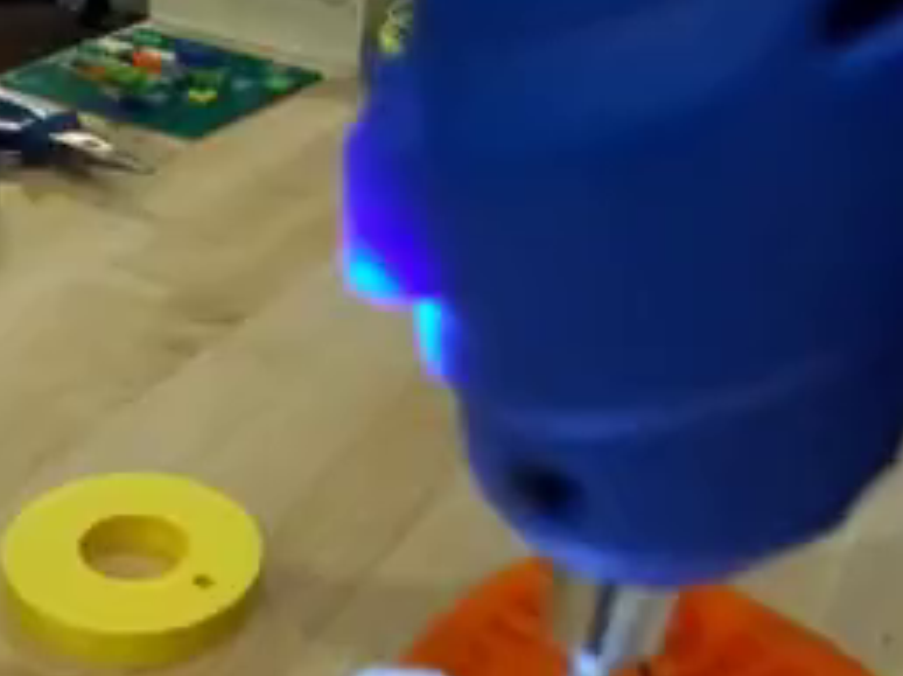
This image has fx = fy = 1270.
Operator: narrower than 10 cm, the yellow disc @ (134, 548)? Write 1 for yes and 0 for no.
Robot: 1
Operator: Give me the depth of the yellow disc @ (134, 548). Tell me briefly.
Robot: I'd say 45.0 cm.
